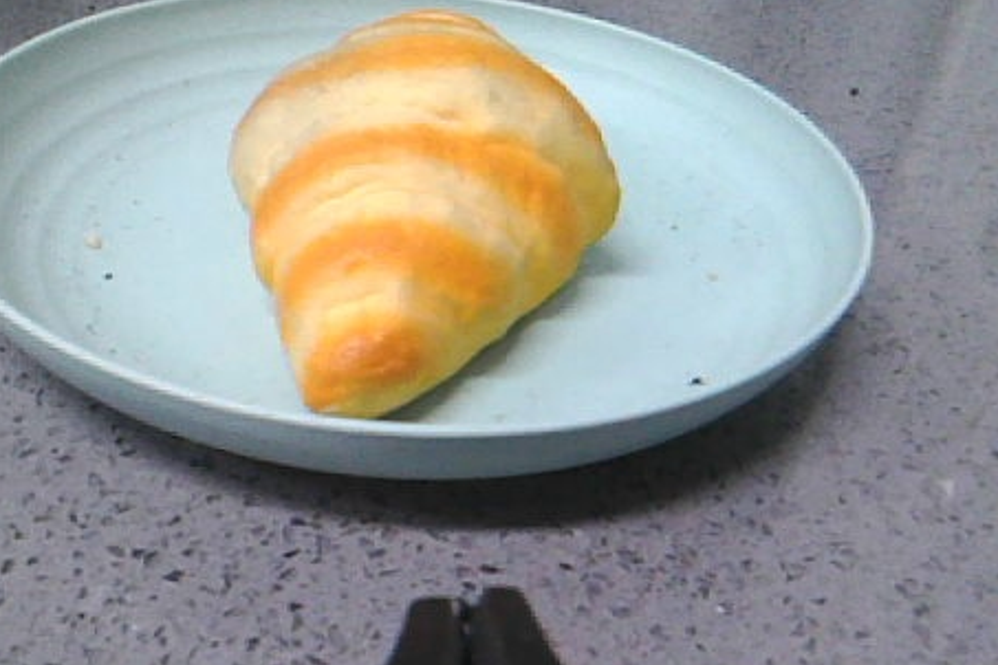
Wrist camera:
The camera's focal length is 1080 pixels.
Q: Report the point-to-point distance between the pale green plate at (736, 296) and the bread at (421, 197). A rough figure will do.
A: Estimated: 8 cm.
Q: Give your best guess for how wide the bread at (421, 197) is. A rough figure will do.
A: About 8 cm.
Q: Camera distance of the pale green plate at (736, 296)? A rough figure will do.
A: It's roughly 25 cm from the lens.
